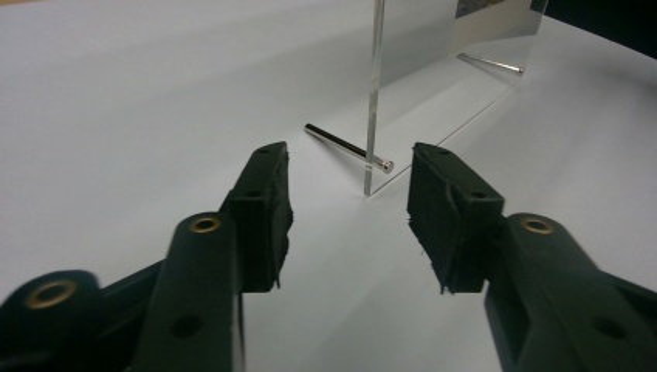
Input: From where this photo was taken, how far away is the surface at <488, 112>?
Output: ~11.4 inches
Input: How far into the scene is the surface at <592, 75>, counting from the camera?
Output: ~15.0 inches
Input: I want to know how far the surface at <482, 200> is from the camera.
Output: ~3.0 inches
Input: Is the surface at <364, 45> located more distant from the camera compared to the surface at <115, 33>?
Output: yes
